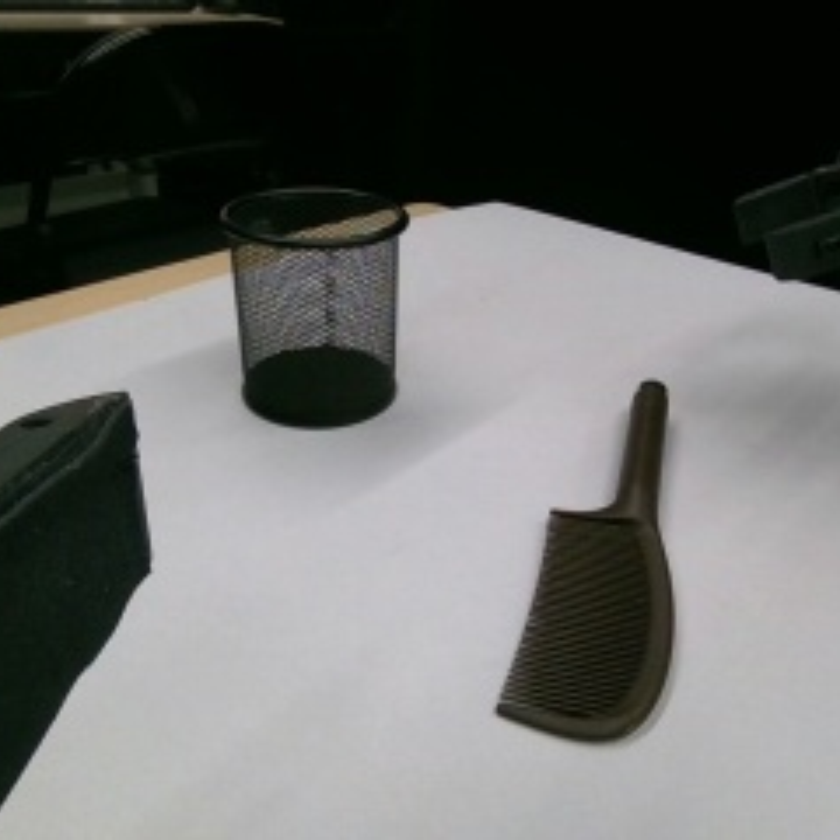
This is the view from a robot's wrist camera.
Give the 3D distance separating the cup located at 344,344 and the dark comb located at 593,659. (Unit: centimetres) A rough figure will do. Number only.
19
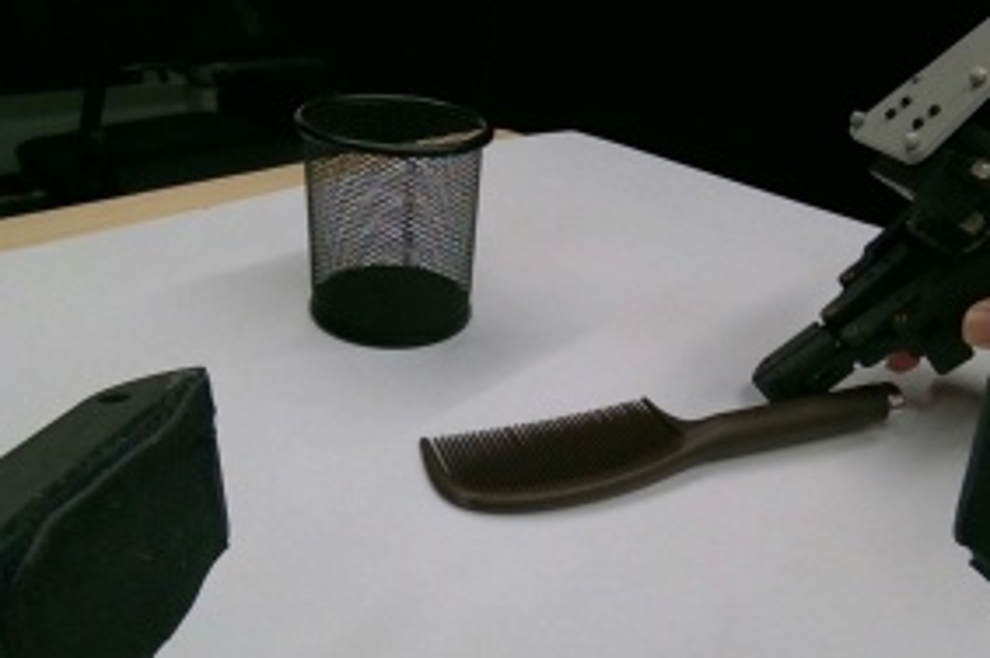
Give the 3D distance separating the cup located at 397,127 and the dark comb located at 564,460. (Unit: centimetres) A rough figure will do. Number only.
19
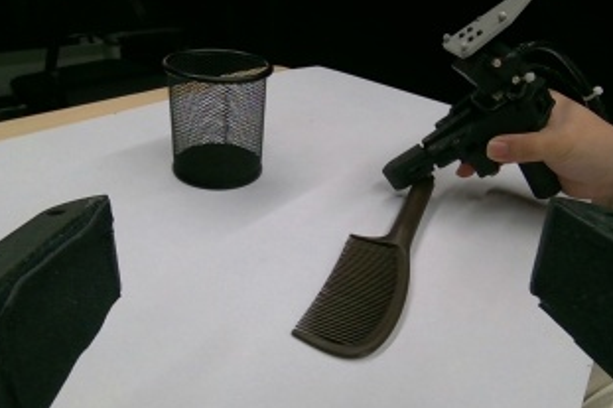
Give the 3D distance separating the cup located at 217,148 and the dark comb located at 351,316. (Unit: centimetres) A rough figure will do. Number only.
18
